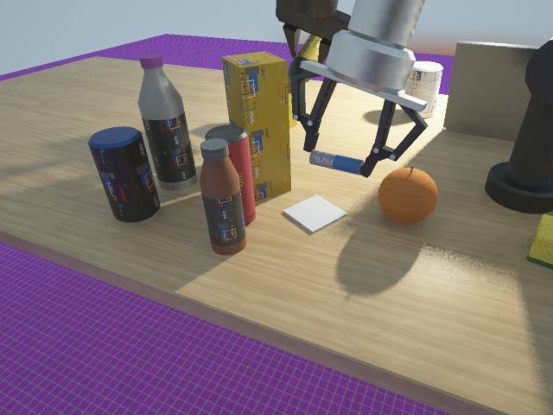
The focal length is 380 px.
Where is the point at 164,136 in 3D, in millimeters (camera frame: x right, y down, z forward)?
(-165, -106, 570)

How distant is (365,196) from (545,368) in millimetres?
320

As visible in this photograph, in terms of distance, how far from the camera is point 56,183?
2.167ft

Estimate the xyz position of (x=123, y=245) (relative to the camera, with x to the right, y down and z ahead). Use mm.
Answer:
(-201, 50, 513)

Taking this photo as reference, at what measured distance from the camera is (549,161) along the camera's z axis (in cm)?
49.2

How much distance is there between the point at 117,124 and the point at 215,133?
50.9 cm

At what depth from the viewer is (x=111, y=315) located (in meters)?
1.34

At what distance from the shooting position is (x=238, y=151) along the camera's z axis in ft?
1.53

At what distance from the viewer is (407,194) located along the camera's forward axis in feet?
1.55

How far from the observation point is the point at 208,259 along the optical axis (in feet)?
1.57

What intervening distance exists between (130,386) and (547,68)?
1219 mm

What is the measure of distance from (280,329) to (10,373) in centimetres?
118.2

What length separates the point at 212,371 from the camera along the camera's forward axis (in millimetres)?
1134

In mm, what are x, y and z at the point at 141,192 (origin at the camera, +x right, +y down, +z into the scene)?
(-185, -21, 532)

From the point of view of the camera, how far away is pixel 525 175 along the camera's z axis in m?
0.52

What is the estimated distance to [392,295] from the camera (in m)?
0.41

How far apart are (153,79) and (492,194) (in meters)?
0.52
